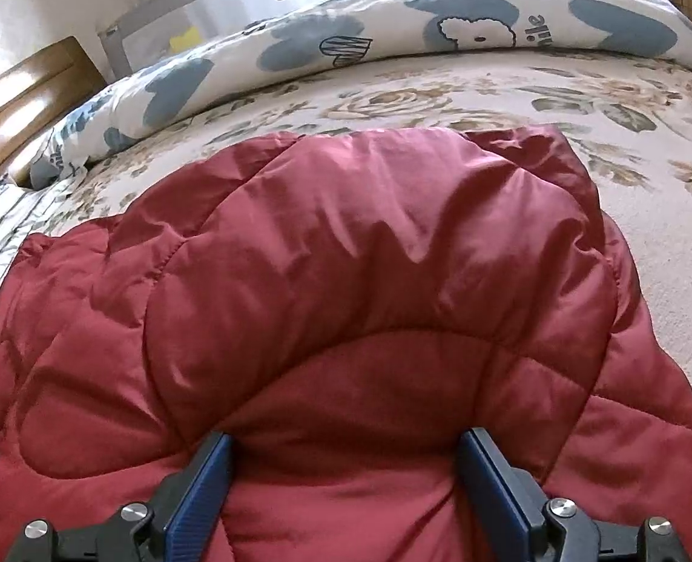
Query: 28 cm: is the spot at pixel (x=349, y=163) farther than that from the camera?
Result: No
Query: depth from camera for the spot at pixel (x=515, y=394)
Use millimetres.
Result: 101 mm
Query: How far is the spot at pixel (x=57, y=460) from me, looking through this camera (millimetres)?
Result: 97 mm
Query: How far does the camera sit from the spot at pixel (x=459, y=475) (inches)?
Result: 3.8 in
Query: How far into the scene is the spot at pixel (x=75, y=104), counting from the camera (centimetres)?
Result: 116.6 cm
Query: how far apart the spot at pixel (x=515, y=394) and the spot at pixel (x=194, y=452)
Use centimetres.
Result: 10.5 cm
